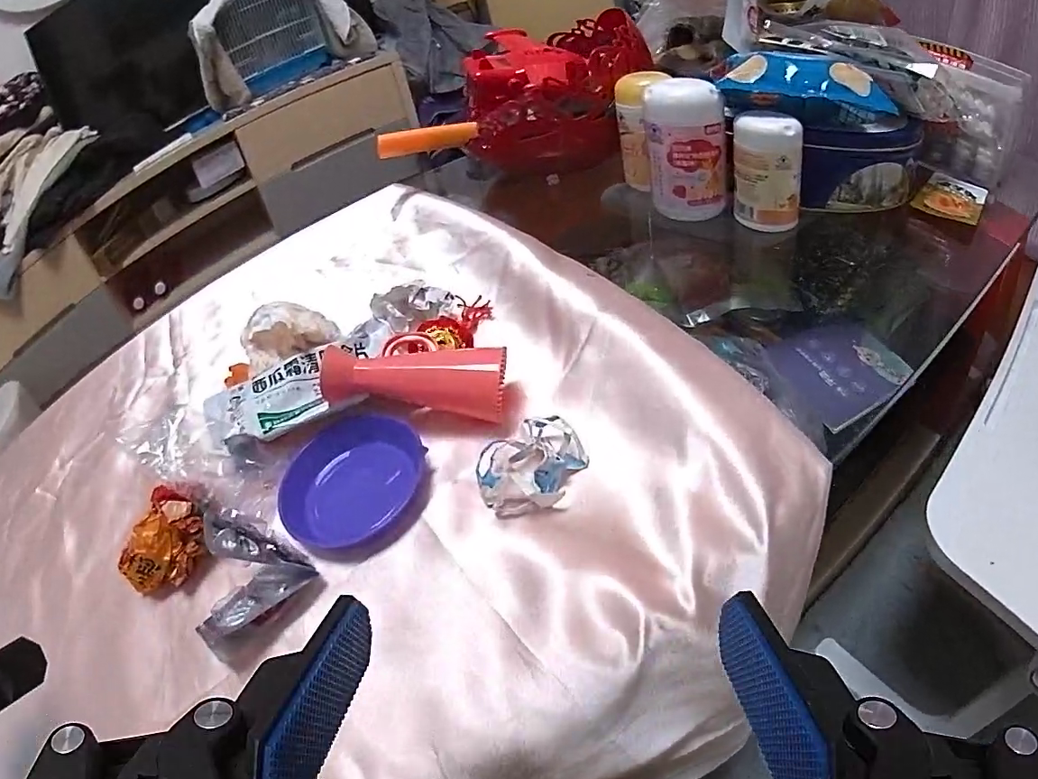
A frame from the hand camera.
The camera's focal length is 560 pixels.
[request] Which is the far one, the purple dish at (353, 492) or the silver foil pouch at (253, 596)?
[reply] purple dish
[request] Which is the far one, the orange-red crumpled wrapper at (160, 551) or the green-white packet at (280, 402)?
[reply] green-white packet
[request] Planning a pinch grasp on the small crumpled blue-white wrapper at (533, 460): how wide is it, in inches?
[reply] 2.0
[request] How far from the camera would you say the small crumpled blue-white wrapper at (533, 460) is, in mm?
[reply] 244
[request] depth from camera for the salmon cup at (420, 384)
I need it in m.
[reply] 0.254
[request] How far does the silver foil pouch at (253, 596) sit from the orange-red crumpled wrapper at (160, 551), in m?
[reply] 0.064
